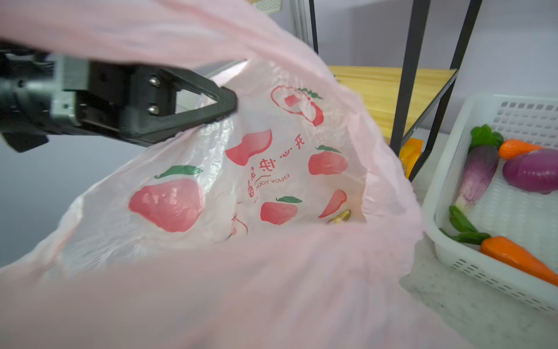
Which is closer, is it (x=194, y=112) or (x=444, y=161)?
(x=194, y=112)

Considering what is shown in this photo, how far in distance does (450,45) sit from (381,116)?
29.5 centimetres

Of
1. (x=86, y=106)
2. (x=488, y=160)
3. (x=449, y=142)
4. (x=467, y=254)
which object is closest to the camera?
(x=86, y=106)

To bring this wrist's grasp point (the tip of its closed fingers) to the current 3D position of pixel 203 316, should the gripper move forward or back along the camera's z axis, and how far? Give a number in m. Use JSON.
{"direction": "back", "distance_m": 0.020}

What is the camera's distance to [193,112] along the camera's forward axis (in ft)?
0.476

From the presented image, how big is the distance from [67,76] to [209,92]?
0.080 meters

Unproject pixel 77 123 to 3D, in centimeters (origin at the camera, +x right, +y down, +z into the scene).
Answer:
(-11.8, -2.5, 11.6)

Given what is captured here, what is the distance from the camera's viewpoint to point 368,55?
1.758 feet

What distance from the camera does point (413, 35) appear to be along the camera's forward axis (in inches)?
6.71

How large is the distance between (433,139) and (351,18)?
361mm

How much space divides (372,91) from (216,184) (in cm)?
30.6

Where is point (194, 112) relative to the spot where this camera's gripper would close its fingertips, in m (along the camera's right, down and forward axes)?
(-0.059, -0.089, 0.051)

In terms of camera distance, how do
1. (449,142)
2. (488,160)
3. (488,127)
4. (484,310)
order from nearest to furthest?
(484,310)
(449,142)
(488,160)
(488,127)

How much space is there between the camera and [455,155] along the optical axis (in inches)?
12.01

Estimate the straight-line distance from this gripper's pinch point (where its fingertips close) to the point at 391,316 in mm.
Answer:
202

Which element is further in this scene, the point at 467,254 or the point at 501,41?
the point at 501,41

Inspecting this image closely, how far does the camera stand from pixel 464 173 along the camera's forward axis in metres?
0.344

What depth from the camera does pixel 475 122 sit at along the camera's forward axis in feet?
1.243

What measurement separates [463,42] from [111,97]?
1.450 ft

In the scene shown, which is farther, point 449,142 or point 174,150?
point 449,142

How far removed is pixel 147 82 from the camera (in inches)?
5.73

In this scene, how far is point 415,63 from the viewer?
0.182 meters

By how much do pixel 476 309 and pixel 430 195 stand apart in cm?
14.5

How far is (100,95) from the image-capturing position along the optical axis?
0.126m

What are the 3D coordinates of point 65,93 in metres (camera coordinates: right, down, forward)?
(-0.123, -0.041, 0.114)

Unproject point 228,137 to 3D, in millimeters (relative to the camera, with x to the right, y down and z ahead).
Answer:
(-38, -24, 158)

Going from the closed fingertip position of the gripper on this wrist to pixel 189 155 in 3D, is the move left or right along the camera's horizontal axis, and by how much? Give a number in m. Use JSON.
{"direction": "left", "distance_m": 0.067}
